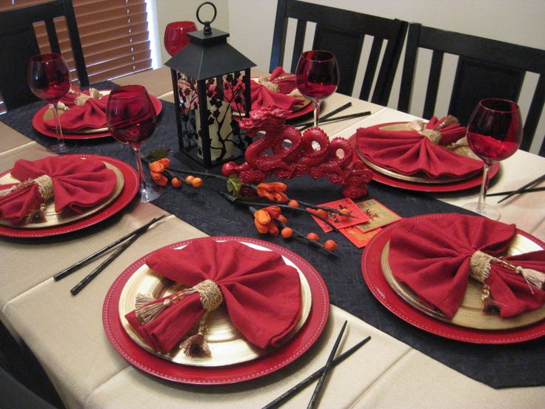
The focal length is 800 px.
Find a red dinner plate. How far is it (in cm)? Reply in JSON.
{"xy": [220, 372], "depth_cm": 112.0}
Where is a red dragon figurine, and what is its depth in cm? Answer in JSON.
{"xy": [297, 154], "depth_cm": 155.2}
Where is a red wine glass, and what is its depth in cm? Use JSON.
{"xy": [493, 142], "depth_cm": 139.6}
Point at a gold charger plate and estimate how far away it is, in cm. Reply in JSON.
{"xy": [215, 320], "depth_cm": 119.1}
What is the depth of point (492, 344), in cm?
116.4
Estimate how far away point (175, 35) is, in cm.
210.0
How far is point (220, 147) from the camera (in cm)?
165.6
